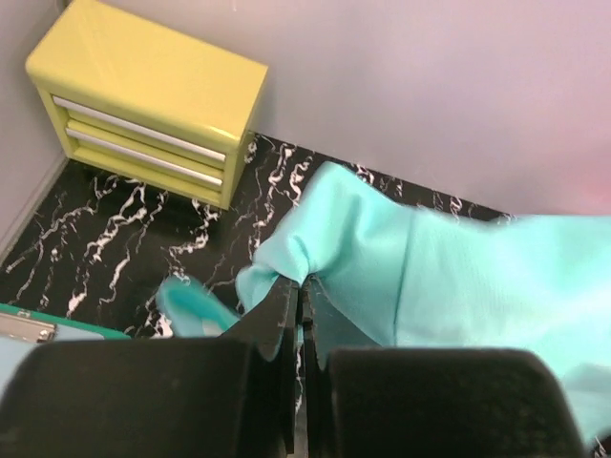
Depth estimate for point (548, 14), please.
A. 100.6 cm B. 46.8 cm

B

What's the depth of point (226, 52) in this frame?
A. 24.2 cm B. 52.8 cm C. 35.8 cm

B

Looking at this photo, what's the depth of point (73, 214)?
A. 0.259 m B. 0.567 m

B

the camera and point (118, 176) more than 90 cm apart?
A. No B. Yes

A

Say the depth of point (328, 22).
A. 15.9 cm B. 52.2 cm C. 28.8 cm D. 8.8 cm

B

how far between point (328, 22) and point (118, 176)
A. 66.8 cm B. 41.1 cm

B

